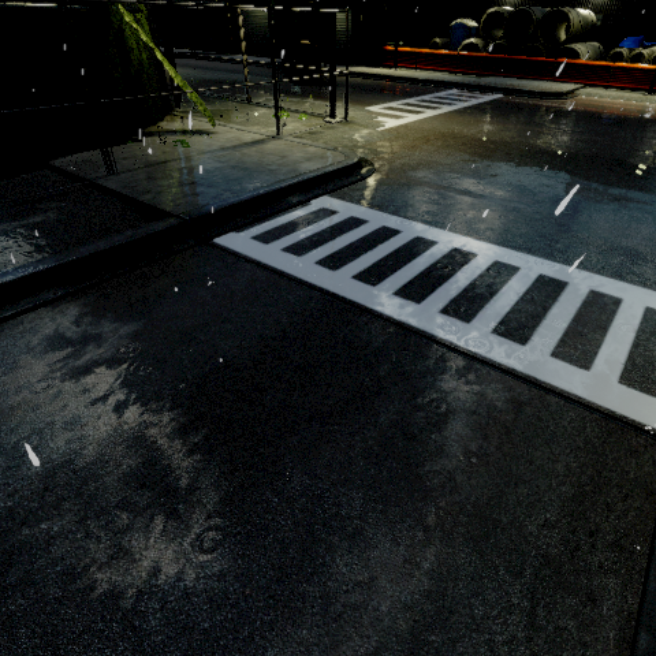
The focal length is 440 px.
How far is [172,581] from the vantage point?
2.99 m

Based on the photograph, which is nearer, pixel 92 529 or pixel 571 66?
pixel 92 529

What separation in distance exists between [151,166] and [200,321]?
6.04m

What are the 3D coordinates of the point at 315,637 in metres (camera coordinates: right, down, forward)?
(-0.07, 1.85, 2.68)

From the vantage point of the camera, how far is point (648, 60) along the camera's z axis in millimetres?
23169

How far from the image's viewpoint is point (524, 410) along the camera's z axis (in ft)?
13.4

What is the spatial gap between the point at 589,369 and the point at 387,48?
3175cm

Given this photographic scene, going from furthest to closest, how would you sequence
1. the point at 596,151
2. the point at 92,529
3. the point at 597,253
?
the point at 596,151, the point at 597,253, the point at 92,529

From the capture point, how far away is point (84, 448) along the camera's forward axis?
12.8 ft

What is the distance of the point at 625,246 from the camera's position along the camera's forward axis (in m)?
6.95

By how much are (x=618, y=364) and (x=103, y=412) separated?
17.3 feet

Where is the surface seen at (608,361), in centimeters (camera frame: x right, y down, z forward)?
(311, 36, 462)

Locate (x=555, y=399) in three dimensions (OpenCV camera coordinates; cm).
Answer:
(225, 70, 418)

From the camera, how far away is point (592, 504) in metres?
3.28

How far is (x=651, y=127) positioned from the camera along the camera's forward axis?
1492cm

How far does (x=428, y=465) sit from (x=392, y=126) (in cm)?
1375

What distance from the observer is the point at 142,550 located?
3.16 metres

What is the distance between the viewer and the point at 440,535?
10.3 feet

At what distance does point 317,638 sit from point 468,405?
2328 mm

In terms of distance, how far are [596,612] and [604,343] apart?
3112 millimetres

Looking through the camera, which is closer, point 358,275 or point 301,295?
point 301,295

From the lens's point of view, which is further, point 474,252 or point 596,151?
point 596,151

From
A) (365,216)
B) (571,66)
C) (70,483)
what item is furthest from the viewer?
(571,66)
